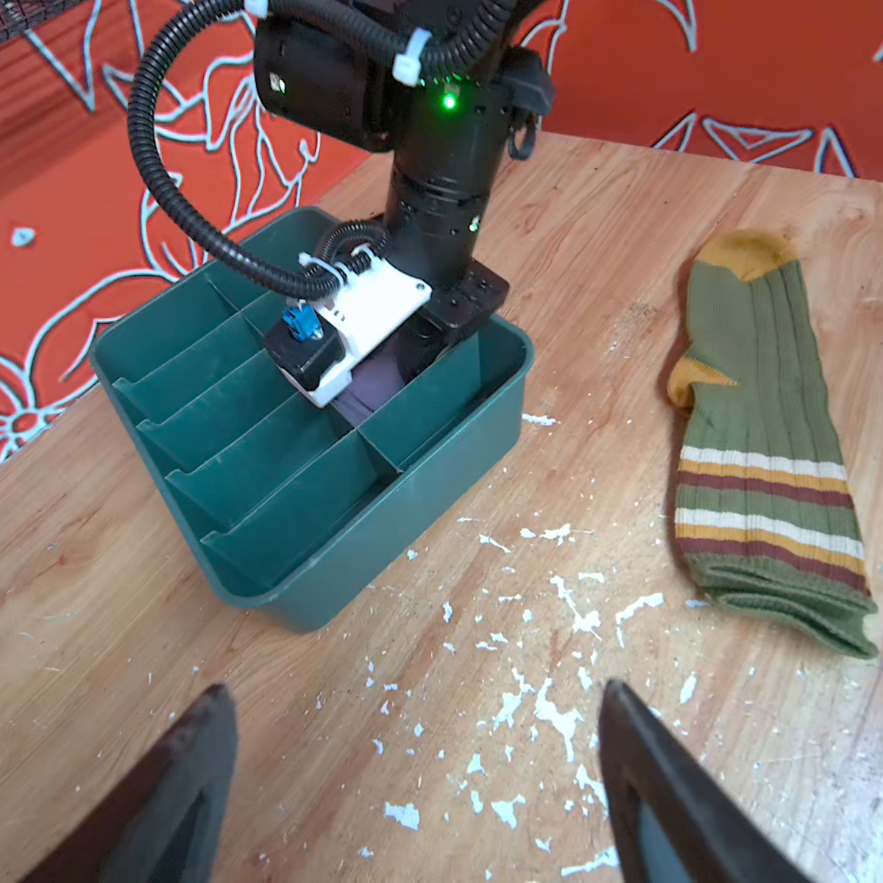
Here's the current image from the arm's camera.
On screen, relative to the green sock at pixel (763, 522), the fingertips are lower.
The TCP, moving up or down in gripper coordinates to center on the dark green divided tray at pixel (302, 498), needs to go 9.2 cm down.
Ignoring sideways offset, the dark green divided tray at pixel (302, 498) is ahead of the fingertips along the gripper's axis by 20.2 cm.
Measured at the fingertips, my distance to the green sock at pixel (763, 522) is 29.3 cm.
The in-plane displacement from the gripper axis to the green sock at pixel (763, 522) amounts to 21.4 cm right and 9.4 cm down.
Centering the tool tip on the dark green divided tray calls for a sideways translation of 6.5 cm left.
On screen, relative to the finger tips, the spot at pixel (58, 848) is lower.
